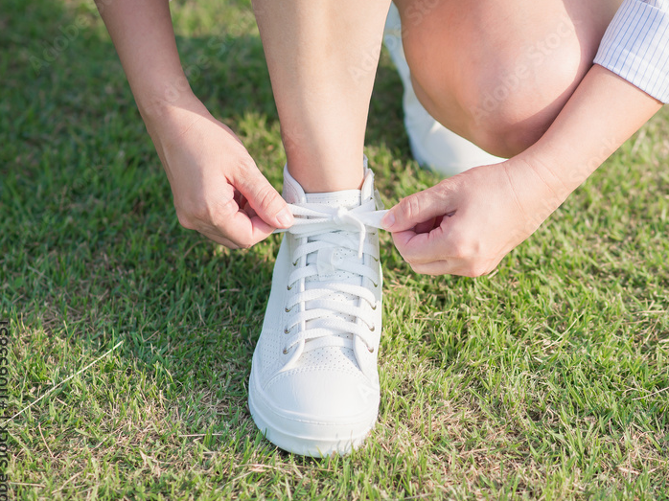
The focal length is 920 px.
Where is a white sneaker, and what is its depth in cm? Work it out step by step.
Position in the image: (321, 326)
Endpoints: (307, 455), (364, 162)
Span in the image = √((364 − 307)² + (455 − 162)²) = 298 px
Physical span ≈ 23.0 cm
Depth = focal length × physical span ÷ span in the image = 920 × 23.0 ÷ 298 = 71.0 cm
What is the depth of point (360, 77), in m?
0.700
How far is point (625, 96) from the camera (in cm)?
70.3
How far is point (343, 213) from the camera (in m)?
0.712
